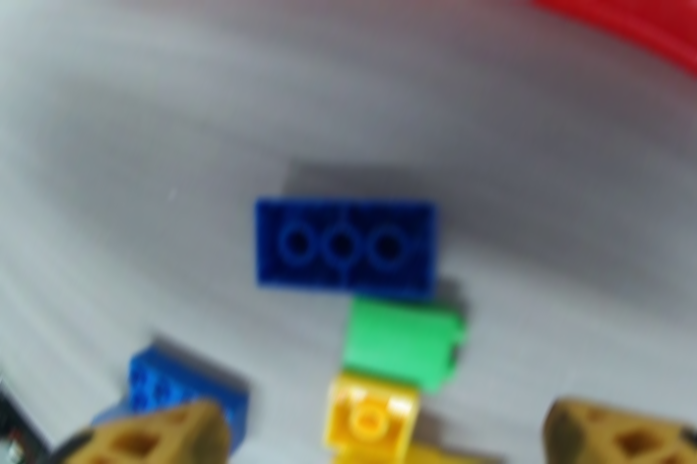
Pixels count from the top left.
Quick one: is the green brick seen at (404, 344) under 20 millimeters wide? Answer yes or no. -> no
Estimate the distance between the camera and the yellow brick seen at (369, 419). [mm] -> I'd estimate 147 millimeters.
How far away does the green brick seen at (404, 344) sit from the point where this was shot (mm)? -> The depth is 144 millimeters.
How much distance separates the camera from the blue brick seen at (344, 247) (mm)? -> The camera is 144 millimeters from the blue brick seen at (344, 247).
